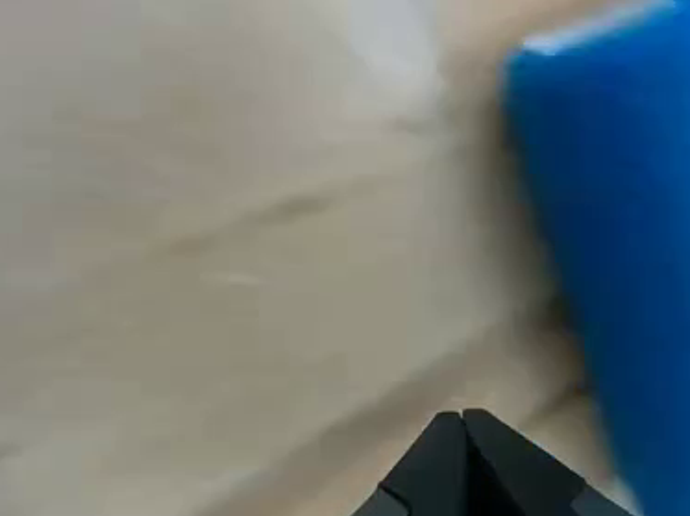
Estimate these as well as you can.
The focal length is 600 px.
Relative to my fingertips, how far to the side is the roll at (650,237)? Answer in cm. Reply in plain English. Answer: For the fingers to line up with the roll at (650,237), the hand should shift 3.4 cm right.
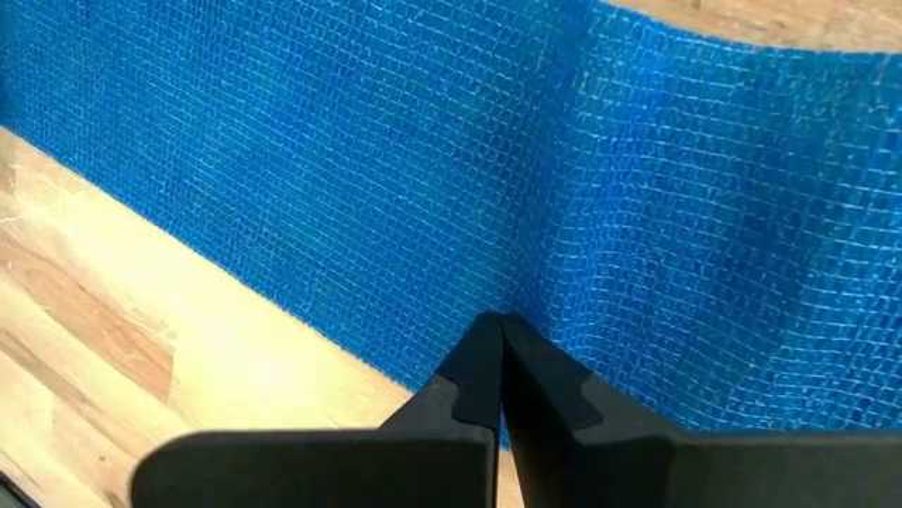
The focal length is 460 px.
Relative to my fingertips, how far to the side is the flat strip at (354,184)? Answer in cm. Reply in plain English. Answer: For the fingers to line up with the flat strip at (354,184), the hand should shift 3.8 cm left.
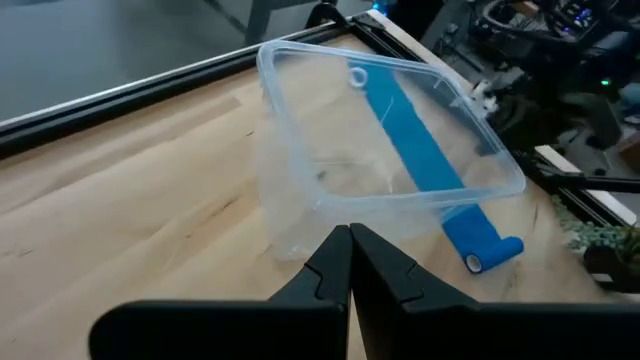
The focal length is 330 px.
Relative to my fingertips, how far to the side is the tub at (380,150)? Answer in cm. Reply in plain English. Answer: For the fingers to line up with the tub at (380,150), the hand should shift 8.0 cm right.
